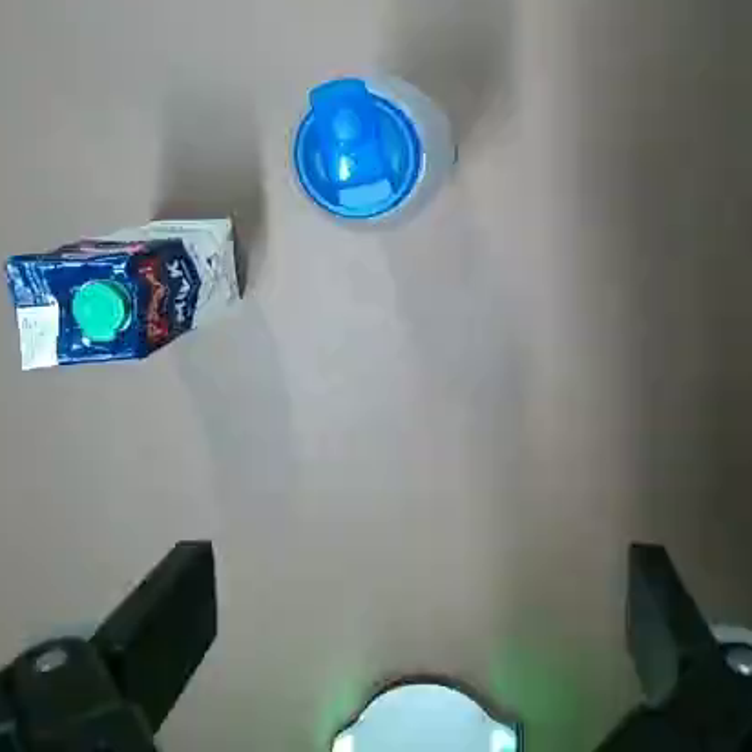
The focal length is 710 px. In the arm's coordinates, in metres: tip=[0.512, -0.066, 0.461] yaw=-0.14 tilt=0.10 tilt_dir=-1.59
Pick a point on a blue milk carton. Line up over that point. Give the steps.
Blue milk carton: pixel (114, 296)
Where the gripper would land: (455, 259)
Offset right in the image: about -0.201 m
Offset up in the image: about 0.006 m (as if seen from straight overhead; perspective puts the point's pixel below the landing spot)
Image right, in the arm's axes = (cos(yaw), sin(yaw)) = (cos(-0.14), sin(-0.14)) = (0.990, -0.140)
Image up, in the arm's axes = (-sin(yaw), cos(yaw)) = (0.140, 0.990)
Move = offset right * image right + offset up * image up = -0.201 * (0.990, -0.140) + 0.006 * (0.140, 0.990) = (-0.198, 0.034) m
Target = tip + move = (0.512, -0.066) + (-0.198, 0.034) = (0.314, -0.032) m
Distance to move = sqrt((-0.198)^2 + 0.034^2) = 0.201 m
Lined up already (within 0.02 m)? 0.201 >= 0.02, so no
